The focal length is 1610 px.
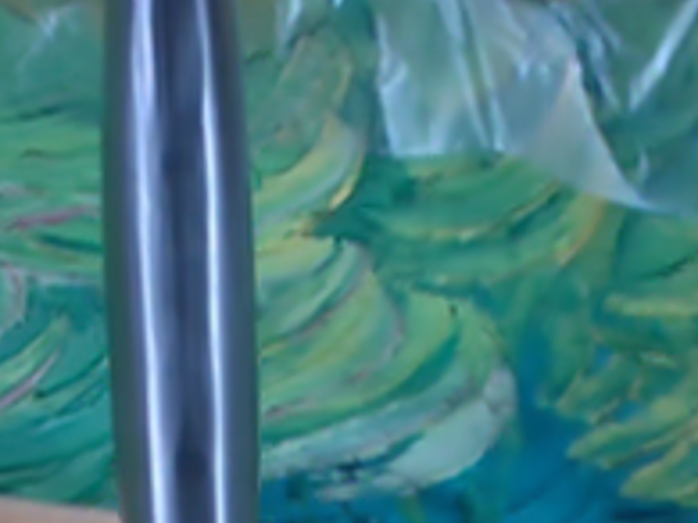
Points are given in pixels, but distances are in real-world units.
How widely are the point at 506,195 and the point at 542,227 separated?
10 mm

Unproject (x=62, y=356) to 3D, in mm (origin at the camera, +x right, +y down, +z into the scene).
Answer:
(-59, 18, 333)

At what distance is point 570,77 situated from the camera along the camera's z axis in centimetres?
36.2

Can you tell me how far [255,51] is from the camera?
0.359 metres

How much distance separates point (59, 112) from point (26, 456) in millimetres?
76

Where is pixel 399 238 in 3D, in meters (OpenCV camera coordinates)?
(0.009, -0.007, 0.350)

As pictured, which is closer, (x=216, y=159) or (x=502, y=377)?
(x=216, y=159)

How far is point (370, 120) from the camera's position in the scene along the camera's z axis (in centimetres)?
35.7

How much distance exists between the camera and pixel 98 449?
0.330 meters

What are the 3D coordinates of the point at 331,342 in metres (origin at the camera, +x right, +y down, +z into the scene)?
(-0.005, 0.015, 0.340)

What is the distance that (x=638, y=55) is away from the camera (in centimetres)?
36.5

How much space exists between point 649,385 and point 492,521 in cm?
4.4

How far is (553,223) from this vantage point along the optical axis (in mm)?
354

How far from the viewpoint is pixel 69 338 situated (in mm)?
335

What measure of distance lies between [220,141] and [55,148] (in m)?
0.199

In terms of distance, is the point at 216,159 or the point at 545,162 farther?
the point at 545,162

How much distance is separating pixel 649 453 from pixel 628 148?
66mm

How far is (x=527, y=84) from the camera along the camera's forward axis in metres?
0.361

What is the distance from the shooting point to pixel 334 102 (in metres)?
0.357

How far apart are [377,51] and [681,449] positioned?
4.13 inches
